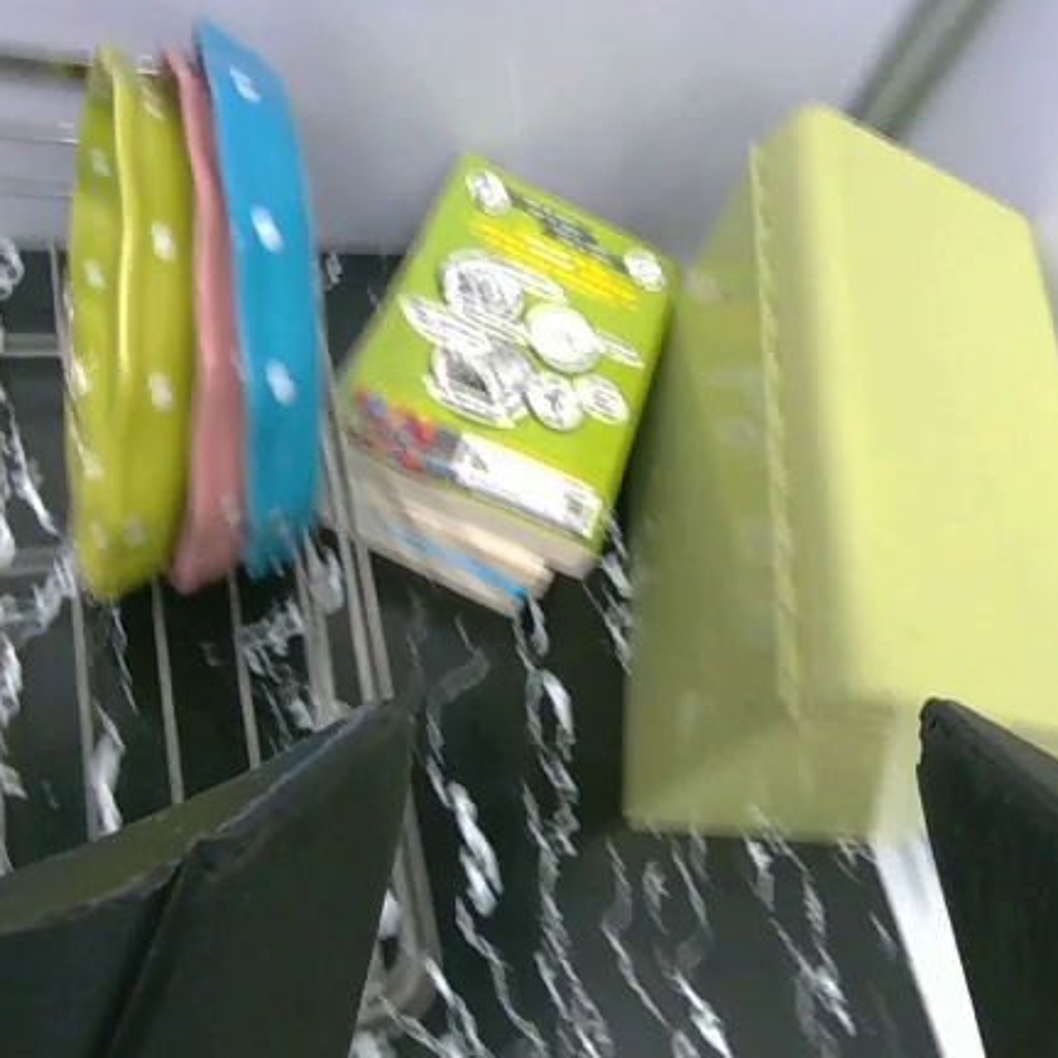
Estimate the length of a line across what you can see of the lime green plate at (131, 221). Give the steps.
Real size ≈ 17.3 cm
Opposite edges: (129, 60), (129, 589)
Size in pixels = 589 - 60 = 529 px
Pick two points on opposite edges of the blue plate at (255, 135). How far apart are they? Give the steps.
Real size ≈ 17.0 cm
Opposite edges: (246, 48), (292, 553)
Size in pixels = sqrt((292 - 246)^2 + (553 - 48)^2) = 507 px
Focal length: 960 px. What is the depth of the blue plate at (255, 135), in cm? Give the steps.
Depth = focal length * real size / size in pixels = 960 * 17.0 / 507 = 32.2 cm
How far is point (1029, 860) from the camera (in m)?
0.104
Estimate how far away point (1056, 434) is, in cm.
40.9
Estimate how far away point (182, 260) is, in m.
0.287
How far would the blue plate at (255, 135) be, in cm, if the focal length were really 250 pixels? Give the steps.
Depth = focal length * real size / size in pixels = 250 * 17.0 / 507 = 8.4 cm
